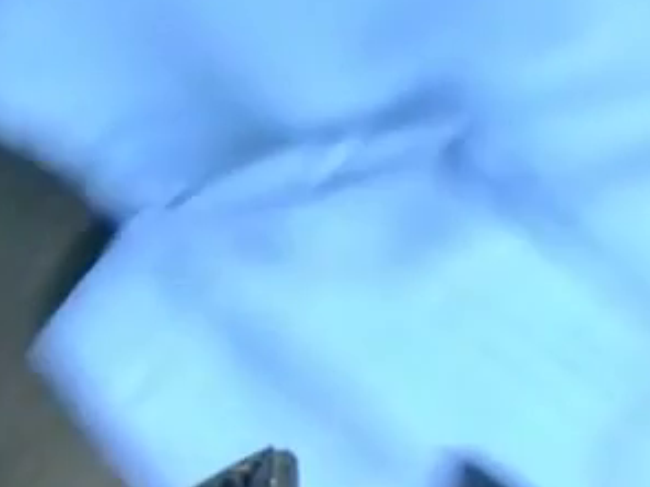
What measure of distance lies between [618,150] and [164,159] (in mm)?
80

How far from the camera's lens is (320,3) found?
6.78 inches

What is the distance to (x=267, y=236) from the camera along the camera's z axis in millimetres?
181

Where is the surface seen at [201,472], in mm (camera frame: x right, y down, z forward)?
(-24, 44, 191)

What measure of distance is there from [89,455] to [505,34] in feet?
0.357

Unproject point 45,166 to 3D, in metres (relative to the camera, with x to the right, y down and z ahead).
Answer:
(-0.049, -0.013, 0.178)

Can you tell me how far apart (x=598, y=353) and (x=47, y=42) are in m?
0.113

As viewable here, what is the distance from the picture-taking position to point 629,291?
0.184 metres

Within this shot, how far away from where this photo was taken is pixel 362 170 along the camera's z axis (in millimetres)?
179

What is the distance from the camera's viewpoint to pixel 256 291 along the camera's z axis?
0.596 ft

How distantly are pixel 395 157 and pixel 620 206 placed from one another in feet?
0.134

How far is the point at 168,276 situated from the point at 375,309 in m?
0.038

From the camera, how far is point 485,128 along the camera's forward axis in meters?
0.177

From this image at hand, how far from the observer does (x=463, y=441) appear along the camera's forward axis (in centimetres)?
18.9

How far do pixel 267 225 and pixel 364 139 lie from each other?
2.3cm

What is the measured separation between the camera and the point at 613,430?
19.0 centimetres

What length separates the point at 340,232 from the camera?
0.181m

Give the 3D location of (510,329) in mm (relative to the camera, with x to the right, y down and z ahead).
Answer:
(34, 16, 185)
